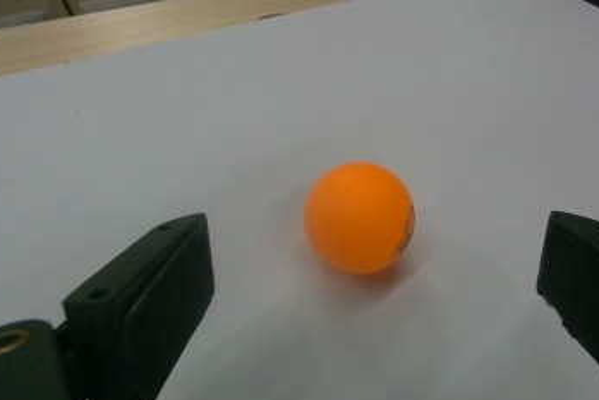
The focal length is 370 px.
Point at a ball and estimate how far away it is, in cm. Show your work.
Pixel: (359, 217)
Endpoints: (359, 162), (359, 275)
Apparent size = 275 − 162 = 113 px
Real size ≈ 3.9 cm
Depth = focal length × real size / apparent size = 370 × 3.9 / 113 = 12.8 cm
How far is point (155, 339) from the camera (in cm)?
6.9
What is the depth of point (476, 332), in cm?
13.5
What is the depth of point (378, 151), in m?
0.187
